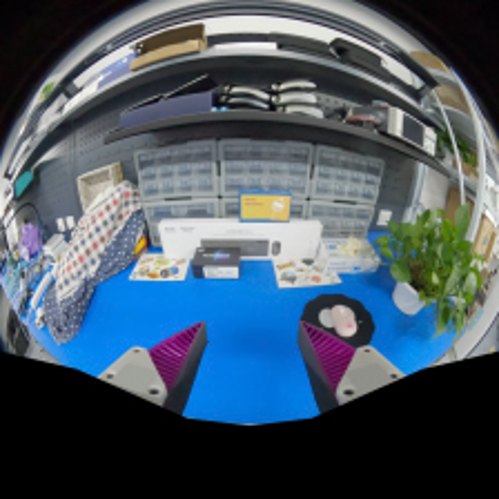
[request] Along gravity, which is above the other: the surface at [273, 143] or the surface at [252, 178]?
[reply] the surface at [273, 143]
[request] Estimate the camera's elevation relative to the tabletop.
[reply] 40.7 centimetres
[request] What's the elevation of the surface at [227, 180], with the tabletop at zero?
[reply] 26.1 centimetres
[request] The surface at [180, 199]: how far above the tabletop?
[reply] 20.1 centimetres
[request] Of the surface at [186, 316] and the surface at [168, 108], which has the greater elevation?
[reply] the surface at [168, 108]
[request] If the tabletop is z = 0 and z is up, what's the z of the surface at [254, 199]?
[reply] 21.9 centimetres
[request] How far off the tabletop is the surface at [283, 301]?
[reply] 0.0 centimetres
